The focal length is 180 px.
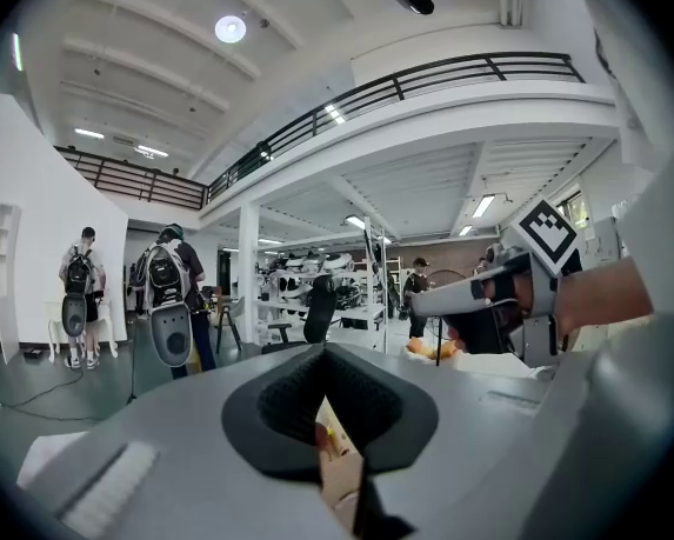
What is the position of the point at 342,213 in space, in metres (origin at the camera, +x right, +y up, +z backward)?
(0.146, 1.328, -4.035)

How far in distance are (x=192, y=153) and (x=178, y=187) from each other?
3006mm

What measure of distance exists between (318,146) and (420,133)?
111.8 centimetres

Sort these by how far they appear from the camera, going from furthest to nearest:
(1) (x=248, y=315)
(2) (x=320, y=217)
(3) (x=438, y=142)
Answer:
(2) (x=320, y=217), (1) (x=248, y=315), (3) (x=438, y=142)

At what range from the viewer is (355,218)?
3372mm

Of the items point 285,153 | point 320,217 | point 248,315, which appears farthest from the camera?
point 320,217

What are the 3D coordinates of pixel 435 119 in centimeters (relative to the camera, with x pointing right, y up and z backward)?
(95.0, 138.0, -121.6)

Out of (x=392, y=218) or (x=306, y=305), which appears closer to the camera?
(x=306, y=305)

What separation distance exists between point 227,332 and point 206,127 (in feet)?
19.915

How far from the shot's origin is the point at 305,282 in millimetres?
2524

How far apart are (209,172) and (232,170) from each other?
3975mm

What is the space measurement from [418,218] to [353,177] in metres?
2.850

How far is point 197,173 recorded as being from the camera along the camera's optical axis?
4551 millimetres

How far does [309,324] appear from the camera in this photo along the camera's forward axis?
65.21 inches

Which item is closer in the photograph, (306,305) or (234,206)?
(306,305)

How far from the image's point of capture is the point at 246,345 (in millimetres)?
2468

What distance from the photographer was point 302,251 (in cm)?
306.5

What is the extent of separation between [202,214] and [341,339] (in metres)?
4.115

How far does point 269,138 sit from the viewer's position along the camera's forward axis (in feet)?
8.499

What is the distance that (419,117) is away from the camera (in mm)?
1283

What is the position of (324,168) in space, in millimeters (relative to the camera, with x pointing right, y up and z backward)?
(-138, 1152, -1827)

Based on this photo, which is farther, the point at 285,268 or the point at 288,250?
the point at 288,250

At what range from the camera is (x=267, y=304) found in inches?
94.60
